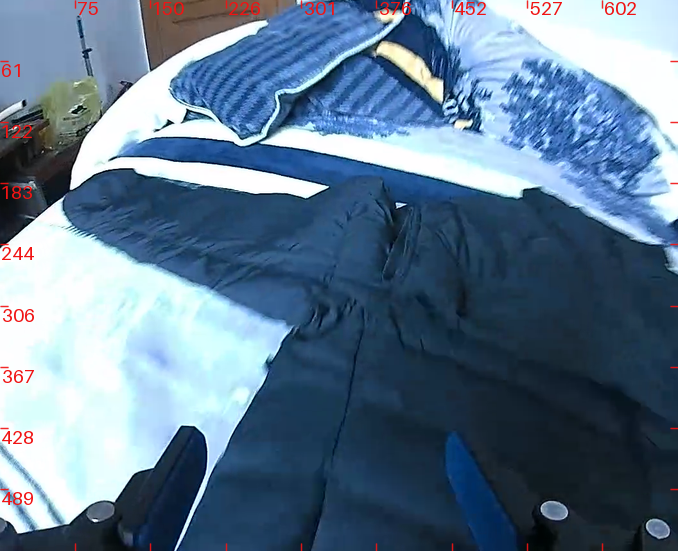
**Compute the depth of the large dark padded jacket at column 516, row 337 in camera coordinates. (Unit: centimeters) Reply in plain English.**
The large dark padded jacket at column 516, row 337 has a depth from the camera of 24.9 cm.

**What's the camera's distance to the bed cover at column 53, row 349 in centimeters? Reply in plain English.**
The depth of the bed cover at column 53, row 349 is 27.1 cm.

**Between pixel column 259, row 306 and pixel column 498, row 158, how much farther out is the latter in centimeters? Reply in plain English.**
How much farther pixel column 498, row 158 is than pixel column 259, row 306 from the camera: 31.4 cm.

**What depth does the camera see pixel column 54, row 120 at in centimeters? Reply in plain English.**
Relative to the camera, pixel column 54, row 120 sits at a depth of 110.4 cm.

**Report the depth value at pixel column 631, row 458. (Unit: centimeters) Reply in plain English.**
Pixel column 631, row 458 lies at roughly 17.1 cm from the camera.

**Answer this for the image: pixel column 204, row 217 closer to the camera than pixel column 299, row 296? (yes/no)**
No.

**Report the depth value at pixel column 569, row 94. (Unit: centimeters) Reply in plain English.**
The estimated depth of pixel column 569, row 94 from the camera is 57.6 cm.

